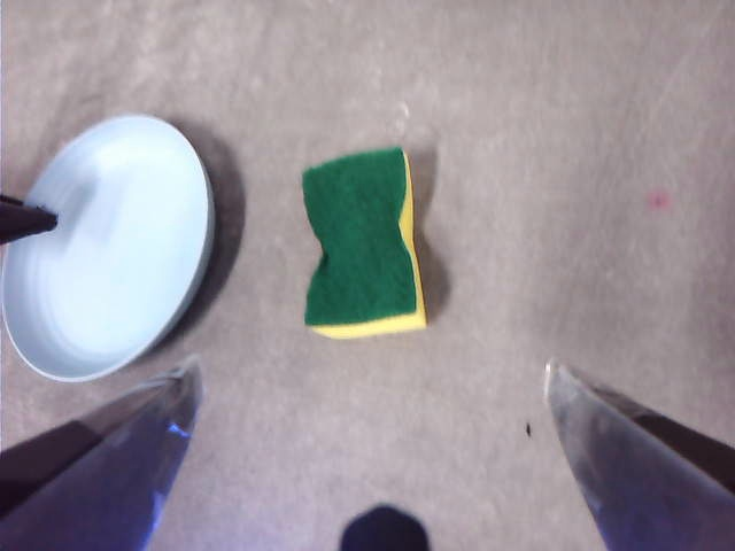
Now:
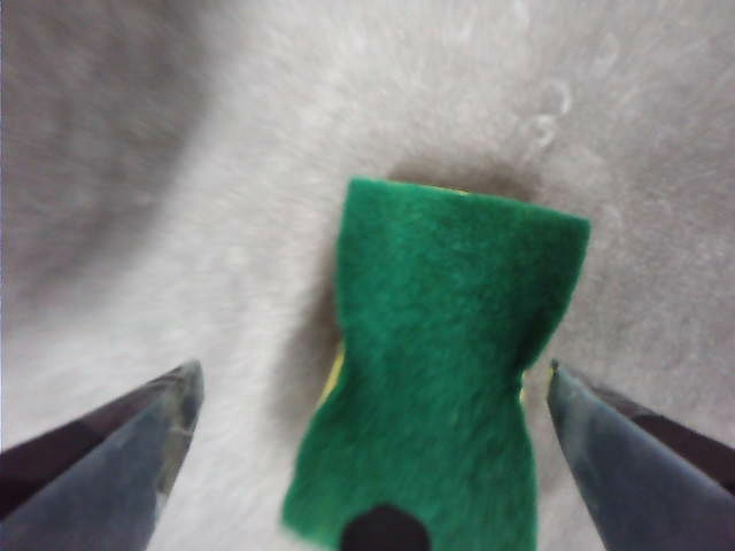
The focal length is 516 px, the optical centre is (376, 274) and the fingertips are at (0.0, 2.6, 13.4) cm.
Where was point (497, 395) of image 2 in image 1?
[389, 234]
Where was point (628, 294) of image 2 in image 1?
[459, 182]
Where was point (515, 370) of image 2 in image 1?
[391, 220]
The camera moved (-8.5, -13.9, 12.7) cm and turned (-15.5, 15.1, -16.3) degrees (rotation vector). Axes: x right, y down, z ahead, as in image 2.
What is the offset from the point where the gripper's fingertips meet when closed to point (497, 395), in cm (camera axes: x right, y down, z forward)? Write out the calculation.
In image 1: (389, 234)
Lens distortion: small
With the camera's turn undone = (389, 234) rotated by (15.5, -15.1, 16.3) degrees = (281, 70)
Shift in y = 70 - 395 = -325 px
Pixels from centre = 70 - 274 = -204 px
Depth = (focal length · move down - pixels from centre · move ahead) / shift = (516 · (-13.9) - (-204) · 12.7) / (-325) = (-7172.4 - (-2590.8)) / (-325) = -4581.6 / (-325) = 14.1 cm
Right of the camera = (x - centre x) · depth / focal length = (497 - 376) · 14.1 / 516 = 3.3 cm
Down from the camera = (y - centre y) · depth / focal length = (395 - 274) · 14.1 / 516 = 3.3 cm
From the fingertips = (right, down, depth) - fingertips = (3.3, 3.3, 14.1) - (0.0, 2.6, 13.4) = (3.3, 0.7, 0.7) cm
Between the fingers? maybe
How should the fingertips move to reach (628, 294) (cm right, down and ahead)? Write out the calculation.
In image 1: (459, 182)
Lens distortion: small
With the camera's turn undone = (459, 182) rotated by (15.5, -15.1, 16.3) degrees = (369, 41)
Shift in x = 369 - 628 = -259 px
Pixels from centre = 369 - 376 = -7 px
Depth = (focal length · move right - pixels from centre · move ahead) / shift = (516 · (-8.5) - (-7) · 12.7) / (-259) = (-4386 - (-88.9)) / (-259) = -4297.1 / (-259) = 16.6 cm
Right of the camera = (x - centre x) · depth / focal length = (628 - 376) · 16.6 / 516 = 8.1 cm
Down from the camera = (y - centre y) · depth / focal length = (294 - 274) · 16.6 / 516 = 0.6 cm
From the fingertips = (right, down, depth) - fingertips = (8.1, 0.6, 16.6) - (0.0, 2.6, 13.4) = (8.1, -2.0, 3.2) cm
Between the fingers? no
